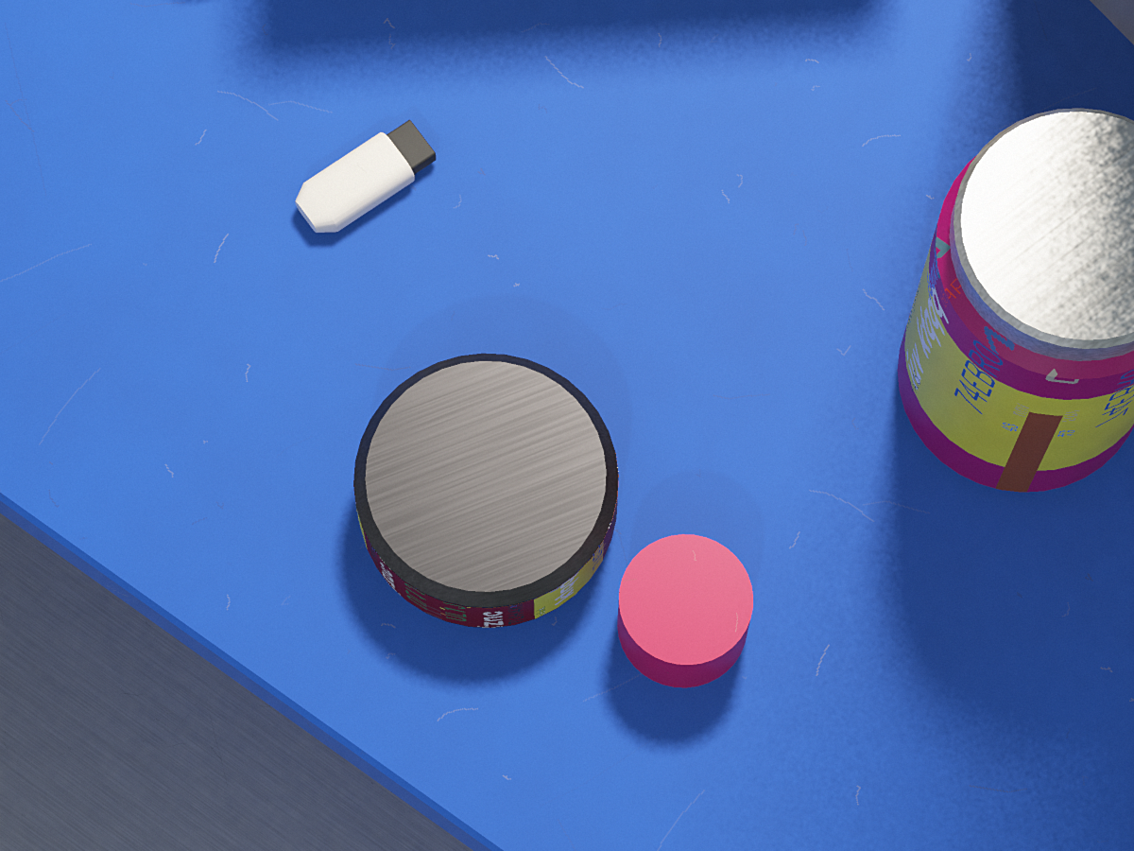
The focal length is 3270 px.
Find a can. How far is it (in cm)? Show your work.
Pixel: (487, 490)
Edge pixels: (486, 354), (486, 627)
Apparent size = 627 - 354 = 273 px
True size ~ 8.8 cm
Distance from the camera = focal length * true size / apparent size = 3270 * 8.8 / 273 = 105.4 cm
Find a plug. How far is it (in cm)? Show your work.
Pixel: (364, 178)
Edge pixels: (304, 217), (424, 138)
Apparent size = sqrt((424 - 304)**2 + (217 - 138)**2) = 144 px
True size ~ 4.9 cm
Distance from the camera = focal length * true size / apparent size = 3270 * 4.9 / 144 = 111.3 cm
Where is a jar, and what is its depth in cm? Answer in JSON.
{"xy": [1029, 307], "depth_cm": 94.5}
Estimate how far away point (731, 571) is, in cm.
103.7
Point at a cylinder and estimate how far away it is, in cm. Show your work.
Pixel: (684, 610)
Edge pixels: (681, 687), (689, 534)
Apparent size = sqrt((689 - 681)**2 + (687 - 534)**2) = 153 px
True size ~ 5.0 cm
Distance from the camera = focal length * true size / apparent size = 3270 * 5.0 / 153 = 106.9 cm
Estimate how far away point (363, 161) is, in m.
1.10
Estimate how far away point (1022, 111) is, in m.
1.12
